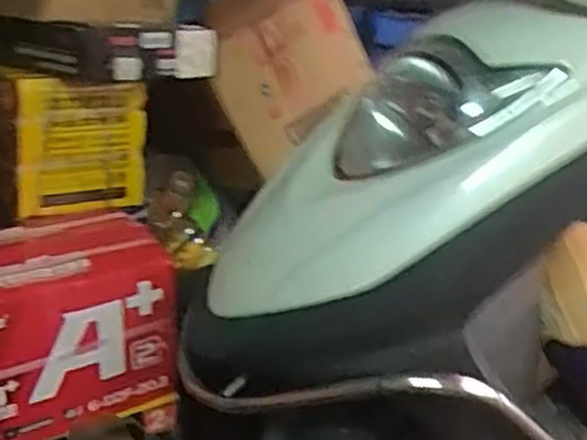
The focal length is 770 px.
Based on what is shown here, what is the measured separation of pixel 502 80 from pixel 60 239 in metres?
0.603

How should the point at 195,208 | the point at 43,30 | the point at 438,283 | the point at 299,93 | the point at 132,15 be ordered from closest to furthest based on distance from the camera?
the point at 438,283 → the point at 43,30 → the point at 132,15 → the point at 299,93 → the point at 195,208

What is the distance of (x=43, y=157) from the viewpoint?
3.528ft

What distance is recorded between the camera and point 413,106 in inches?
41.04

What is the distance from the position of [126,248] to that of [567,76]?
1.931 feet

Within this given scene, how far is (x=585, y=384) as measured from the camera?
1381 millimetres

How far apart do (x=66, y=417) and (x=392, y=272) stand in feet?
1.517

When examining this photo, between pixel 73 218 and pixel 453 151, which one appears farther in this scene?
pixel 73 218

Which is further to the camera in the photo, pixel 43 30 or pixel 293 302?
pixel 43 30

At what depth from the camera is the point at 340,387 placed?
0.865m

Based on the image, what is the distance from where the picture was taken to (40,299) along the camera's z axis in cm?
93.8

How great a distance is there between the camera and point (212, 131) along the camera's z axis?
1.437 meters

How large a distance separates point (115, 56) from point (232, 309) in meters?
0.373

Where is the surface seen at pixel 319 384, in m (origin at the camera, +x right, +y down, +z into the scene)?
(0.030, 0.184, 0.877)

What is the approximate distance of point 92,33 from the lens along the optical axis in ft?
3.315

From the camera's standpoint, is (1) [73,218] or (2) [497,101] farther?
(1) [73,218]

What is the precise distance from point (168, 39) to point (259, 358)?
1.579 ft

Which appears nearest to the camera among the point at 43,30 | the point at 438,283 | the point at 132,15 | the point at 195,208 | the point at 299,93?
the point at 438,283

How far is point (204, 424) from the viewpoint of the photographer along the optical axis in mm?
1215

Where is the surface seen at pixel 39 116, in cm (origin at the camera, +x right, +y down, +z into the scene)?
(-35.1, -14.3, 106.3)

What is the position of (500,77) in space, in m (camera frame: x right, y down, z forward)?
(0.244, -0.167, 0.892)

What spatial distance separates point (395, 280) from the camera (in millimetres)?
865

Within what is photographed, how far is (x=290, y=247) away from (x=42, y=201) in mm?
406
